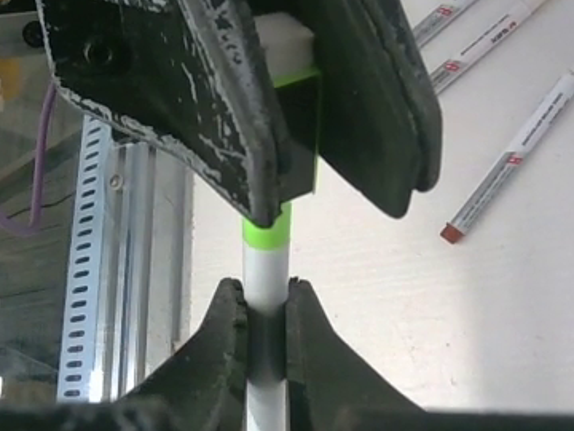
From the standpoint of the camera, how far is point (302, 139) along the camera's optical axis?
102 mm

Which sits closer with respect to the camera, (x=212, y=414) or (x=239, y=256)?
(x=212, y=414)

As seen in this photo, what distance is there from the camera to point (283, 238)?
0.12 m

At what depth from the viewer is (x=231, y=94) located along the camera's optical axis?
79 millimetres

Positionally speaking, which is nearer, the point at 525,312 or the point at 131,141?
the point at 525,312

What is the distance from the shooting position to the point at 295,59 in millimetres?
95

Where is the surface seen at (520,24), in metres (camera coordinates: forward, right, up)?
(0.329, 0.123, 0.101)

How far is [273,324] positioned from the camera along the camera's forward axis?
0.12m

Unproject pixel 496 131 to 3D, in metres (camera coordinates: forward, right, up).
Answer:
(0.322, 0.108, 0.043)

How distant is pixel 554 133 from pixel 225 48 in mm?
268

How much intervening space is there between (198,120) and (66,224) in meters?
0.44

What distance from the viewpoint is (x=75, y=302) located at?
46.5 cm

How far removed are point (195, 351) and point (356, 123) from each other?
0.142 ft

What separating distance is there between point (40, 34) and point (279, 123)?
0.09 meters

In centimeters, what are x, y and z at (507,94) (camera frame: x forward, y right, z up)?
(32.4, 11.5, 6.3)

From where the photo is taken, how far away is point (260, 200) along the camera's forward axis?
0.266 ft

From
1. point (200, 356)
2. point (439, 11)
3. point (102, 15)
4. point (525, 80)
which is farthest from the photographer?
point (439, 11)

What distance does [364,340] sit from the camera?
0.33 metres

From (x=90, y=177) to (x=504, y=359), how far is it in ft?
1.12

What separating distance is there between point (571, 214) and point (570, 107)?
0.06 meters

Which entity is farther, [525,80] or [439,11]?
[439,11]

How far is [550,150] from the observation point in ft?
1.00

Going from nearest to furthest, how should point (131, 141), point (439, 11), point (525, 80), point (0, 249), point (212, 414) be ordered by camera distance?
point (212, 414) < point (525, 80) < point (439, 11) < point (131, 141) < point (0, 249)
